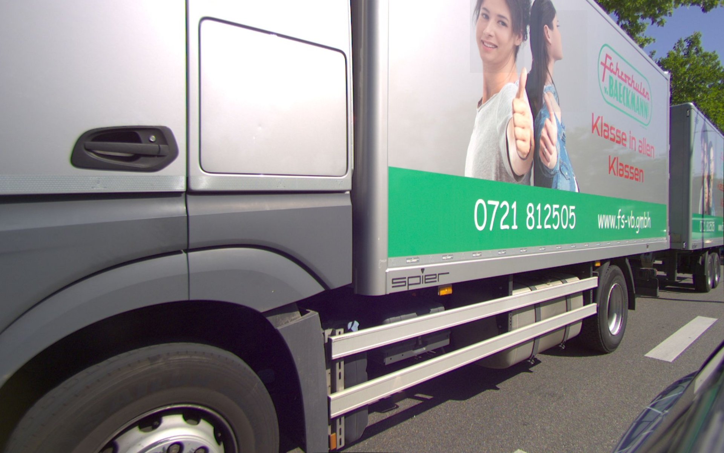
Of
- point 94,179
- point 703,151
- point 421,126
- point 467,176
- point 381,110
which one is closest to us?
point 94,179

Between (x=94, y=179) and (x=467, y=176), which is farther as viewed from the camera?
(x=467, y=176)

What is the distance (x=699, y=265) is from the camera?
8.46 m

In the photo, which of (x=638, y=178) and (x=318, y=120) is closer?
(x=318, y=120)

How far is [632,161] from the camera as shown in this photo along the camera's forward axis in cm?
470

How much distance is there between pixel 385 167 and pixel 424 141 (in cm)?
25

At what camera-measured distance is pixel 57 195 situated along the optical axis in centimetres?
119

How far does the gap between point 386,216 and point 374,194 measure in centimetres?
14

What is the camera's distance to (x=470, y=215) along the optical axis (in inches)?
99.1

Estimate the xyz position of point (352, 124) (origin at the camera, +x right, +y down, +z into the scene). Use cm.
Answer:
(-2, -42, 168)

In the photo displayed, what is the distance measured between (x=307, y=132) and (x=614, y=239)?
4363mm

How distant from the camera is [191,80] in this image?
1.29m

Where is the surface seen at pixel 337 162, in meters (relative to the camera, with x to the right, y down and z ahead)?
(-0.09, -0.26, 1.67)

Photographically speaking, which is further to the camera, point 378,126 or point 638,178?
point 638,178

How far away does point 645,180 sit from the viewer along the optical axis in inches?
193

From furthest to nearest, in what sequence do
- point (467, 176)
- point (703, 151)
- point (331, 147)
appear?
1. point (703, 151)
2. point (467, 176)
3. point (331, 147)

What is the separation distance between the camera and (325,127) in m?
1.58

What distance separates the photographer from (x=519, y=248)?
2.84 metres

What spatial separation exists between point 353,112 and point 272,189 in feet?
1.63

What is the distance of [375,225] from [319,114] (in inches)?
23.1

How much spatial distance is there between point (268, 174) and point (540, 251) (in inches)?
102

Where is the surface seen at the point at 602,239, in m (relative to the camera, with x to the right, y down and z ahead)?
(2.66, 0.19, 4.06)

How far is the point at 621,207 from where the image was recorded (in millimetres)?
4322
